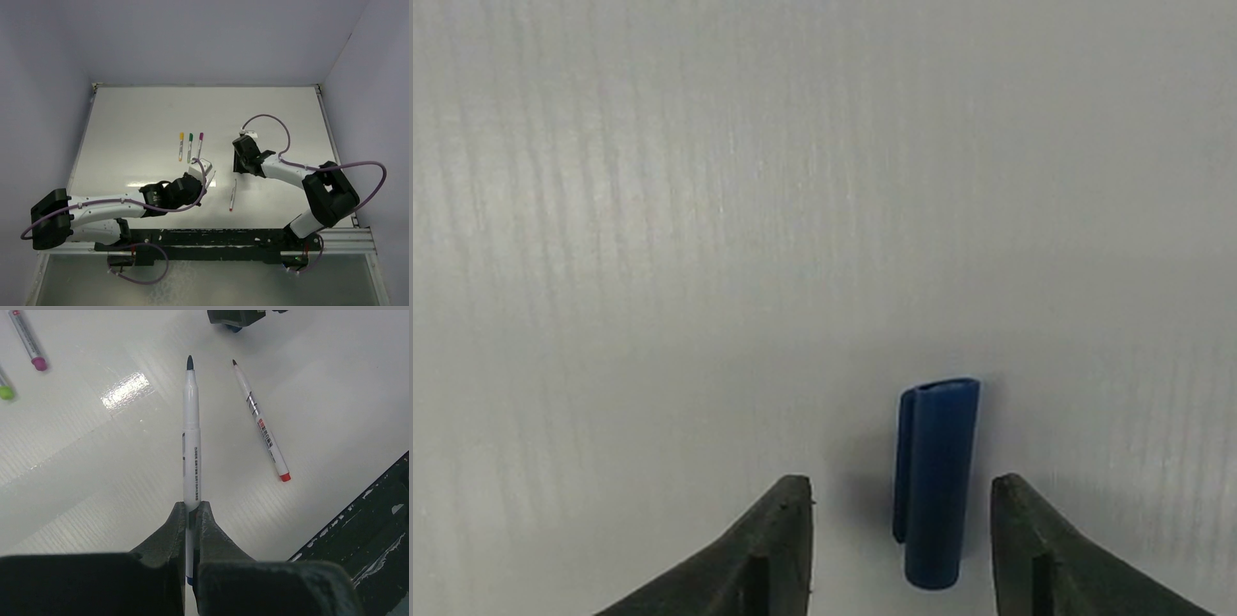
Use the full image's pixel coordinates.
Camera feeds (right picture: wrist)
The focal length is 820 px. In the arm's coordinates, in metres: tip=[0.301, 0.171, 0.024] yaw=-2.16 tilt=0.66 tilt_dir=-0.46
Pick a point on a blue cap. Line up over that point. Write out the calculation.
Blue cap: pixel (934, 481)
Going straight down, the gripper lands at: (903, 481)
Gap right in the image ~ 0.007 m
Gap up in the image ~ 0.001 m
Image right, in the arm's axes = (cos(yaw), sin(yaw)) = (cos(-2.16), sin(-2.16)) = (-0.556, -0.831)
Image up, in the arm's axes = (-sin(yaw), cos(yaw)) = (0.831, -0.556)
Move = gap right * image right + gap up * image up = 0.007 * (-0.556, -0.831) + 0.001 * (0.831, -0.556) = (-0.003, -0.006) m
New position = tip + move = (0.301, 0.171) + (-0.003, -0.006) = (0.298, 0.165) m
Length of the move = sqrt((-0.003)**2 + (-0.006)**2) = 0.007 m
Lined up to begin with (within 0.02 m)? 0.007 < 0.02, so yes
